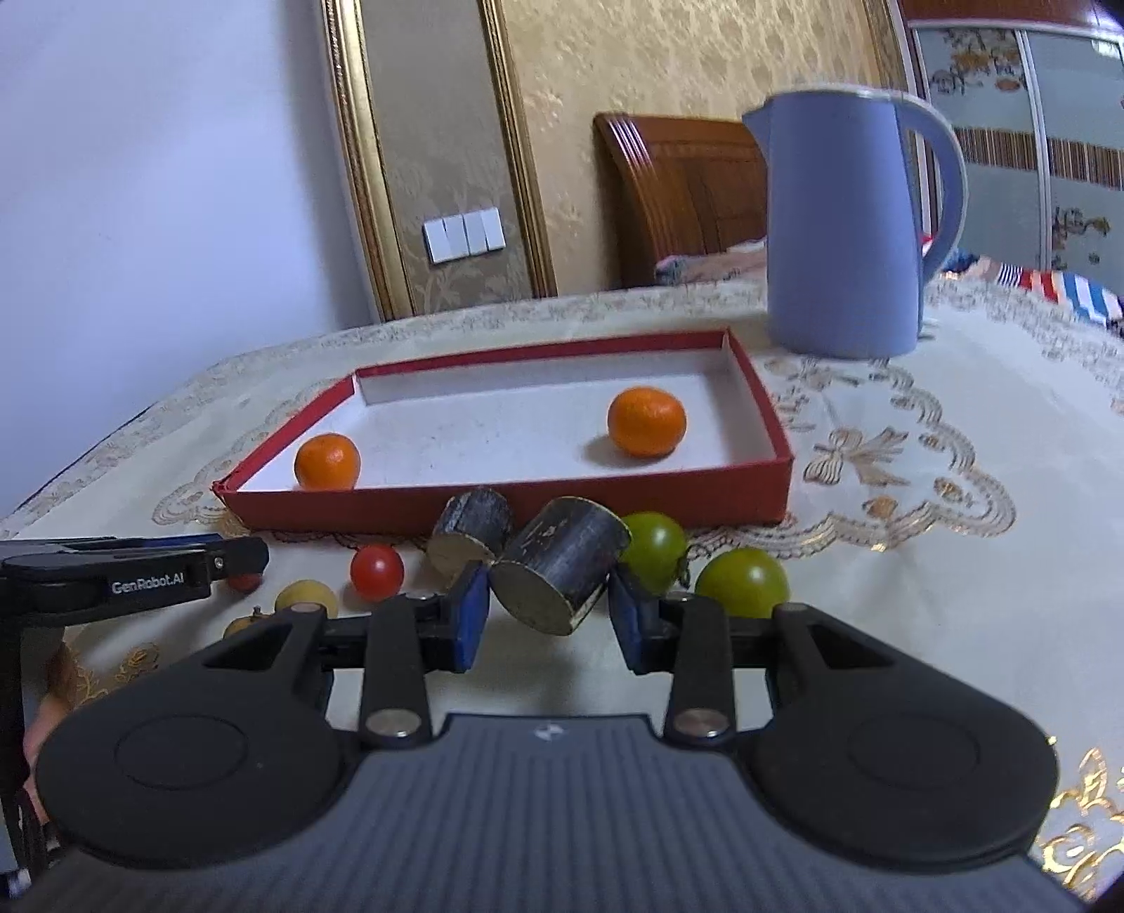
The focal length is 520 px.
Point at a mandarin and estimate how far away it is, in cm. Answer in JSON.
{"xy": [645, 416], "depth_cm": 28.0}
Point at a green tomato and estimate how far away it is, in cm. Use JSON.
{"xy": [747, 581], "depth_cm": 16.4}
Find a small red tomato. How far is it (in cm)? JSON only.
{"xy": [376, 565], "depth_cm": 21.9}
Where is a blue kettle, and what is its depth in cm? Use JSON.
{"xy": [848, 270], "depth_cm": 35.5}
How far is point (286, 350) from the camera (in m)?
0.770
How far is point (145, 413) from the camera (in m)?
0.644
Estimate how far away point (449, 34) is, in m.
0.868
